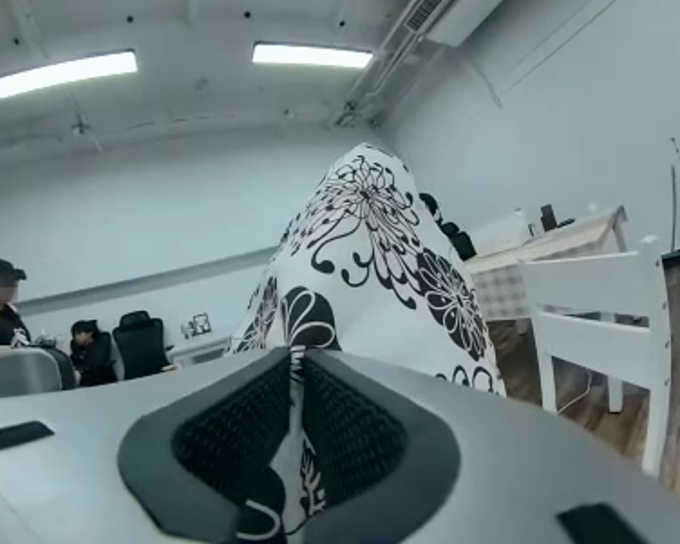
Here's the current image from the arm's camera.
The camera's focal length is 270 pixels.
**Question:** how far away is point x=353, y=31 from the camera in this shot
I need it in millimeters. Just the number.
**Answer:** 2335

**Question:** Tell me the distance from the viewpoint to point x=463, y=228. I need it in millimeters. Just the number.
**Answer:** 3573

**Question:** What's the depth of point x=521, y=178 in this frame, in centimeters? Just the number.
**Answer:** 265.9

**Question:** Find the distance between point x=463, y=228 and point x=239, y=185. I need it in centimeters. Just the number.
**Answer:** 296.6

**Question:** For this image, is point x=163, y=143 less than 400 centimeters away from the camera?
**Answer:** Yes

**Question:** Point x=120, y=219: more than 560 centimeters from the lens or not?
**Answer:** No

